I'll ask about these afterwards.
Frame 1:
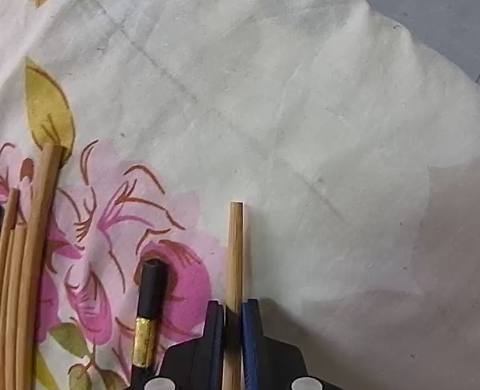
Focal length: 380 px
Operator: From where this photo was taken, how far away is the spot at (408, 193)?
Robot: approximately 113 mm
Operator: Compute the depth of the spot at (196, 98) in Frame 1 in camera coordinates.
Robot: approximately 130 mm
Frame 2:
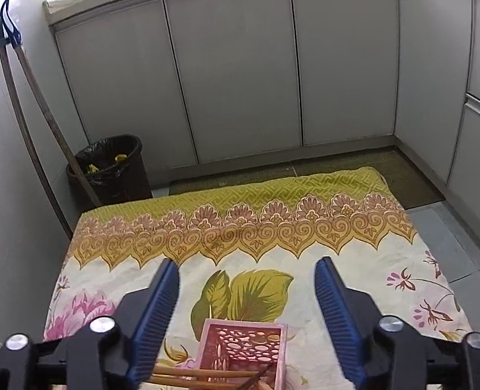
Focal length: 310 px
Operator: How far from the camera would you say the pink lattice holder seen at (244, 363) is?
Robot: approximately 321 mm
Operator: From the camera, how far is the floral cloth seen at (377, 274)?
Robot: approximately 393 mm
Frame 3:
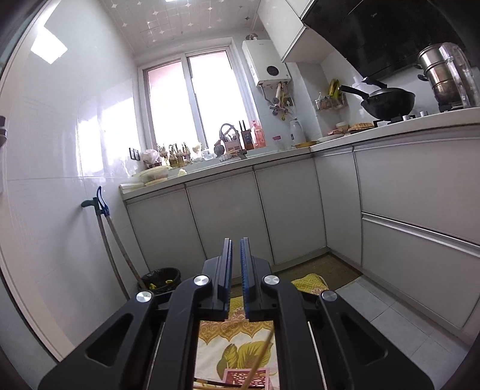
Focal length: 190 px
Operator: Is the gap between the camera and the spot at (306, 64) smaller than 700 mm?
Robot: no
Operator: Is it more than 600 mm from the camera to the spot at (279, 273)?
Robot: yes
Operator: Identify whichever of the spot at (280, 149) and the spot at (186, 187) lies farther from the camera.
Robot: the spot at (280, 149)
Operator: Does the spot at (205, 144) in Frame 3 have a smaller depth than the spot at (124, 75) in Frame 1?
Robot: no
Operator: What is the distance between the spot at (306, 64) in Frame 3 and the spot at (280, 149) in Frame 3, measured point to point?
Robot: approximately 873 mm
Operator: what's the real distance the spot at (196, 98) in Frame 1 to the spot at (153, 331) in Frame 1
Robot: approximately 85 mm
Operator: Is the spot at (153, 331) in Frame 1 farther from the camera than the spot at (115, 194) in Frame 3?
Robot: no
